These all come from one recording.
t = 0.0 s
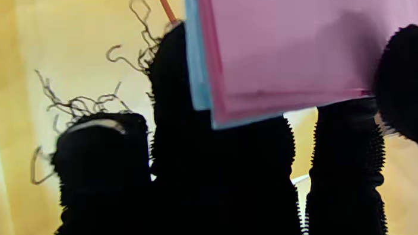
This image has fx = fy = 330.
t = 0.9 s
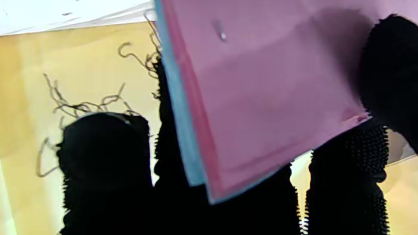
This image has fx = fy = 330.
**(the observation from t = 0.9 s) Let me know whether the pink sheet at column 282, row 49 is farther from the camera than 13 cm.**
No

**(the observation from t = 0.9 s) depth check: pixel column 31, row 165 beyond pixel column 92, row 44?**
No

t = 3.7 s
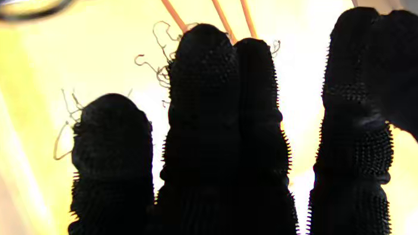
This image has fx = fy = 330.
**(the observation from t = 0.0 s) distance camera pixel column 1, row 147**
About 41.8 cm

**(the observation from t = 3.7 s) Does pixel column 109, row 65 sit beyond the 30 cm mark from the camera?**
Yes

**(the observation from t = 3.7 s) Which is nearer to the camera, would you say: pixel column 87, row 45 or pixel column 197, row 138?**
Pixel column 197, row 138

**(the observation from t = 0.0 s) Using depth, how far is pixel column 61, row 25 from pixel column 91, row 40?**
About 4.1 cm

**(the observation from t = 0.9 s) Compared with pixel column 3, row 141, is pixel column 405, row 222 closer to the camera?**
No

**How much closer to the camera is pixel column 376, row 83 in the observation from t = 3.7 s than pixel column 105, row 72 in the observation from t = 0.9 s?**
43.0 cm

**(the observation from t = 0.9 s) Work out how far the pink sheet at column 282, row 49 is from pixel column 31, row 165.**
About 42.7 cm

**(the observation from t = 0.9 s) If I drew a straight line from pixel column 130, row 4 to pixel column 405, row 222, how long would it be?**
About 69.2 cm

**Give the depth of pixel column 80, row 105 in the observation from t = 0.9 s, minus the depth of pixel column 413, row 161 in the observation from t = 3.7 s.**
-19.4 cm

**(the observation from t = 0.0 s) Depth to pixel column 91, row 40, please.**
About 48.7 cm

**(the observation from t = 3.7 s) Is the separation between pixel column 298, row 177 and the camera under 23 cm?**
No

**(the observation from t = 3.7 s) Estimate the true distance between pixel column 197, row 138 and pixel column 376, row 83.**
About 4.8 cm

